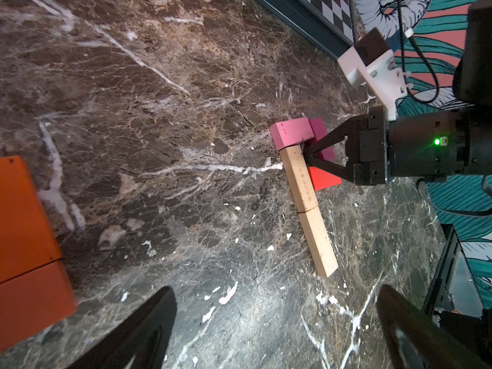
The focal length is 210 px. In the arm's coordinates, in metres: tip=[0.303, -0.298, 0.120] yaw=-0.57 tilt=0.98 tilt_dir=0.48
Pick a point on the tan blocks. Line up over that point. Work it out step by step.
Tan blocks: at (306, 204)
Where the gripper would land: (200, 278)
Offset right in the image ≈ 0.111 m
Offset up in the image ≈ 0.071 m
Image right, in the arm's axes = (cos(yaw), sin(yaw)) = (cos(-0.57), sin(-0.57)) = (0.842, -0.540)
Image up, in the arm's axes = (-sin(yaw), cos(yaw)) = (0.540, 0.842)
Move = offset right × image right + offset up × image up = 0.111 × (0.842, -0.540) + 0.071 × (0.540, 0.842) = (0.132, 0.000) m
Goal = tip + move = (0.303, -0.298) + (0.132, 0.000) = (0.435, -0.298) m
Distance to move = √(0.132² + 0.000²) = 0.132 m
Already lined up (within 0.02 m)? 0.132 ≥ 0.02, so no
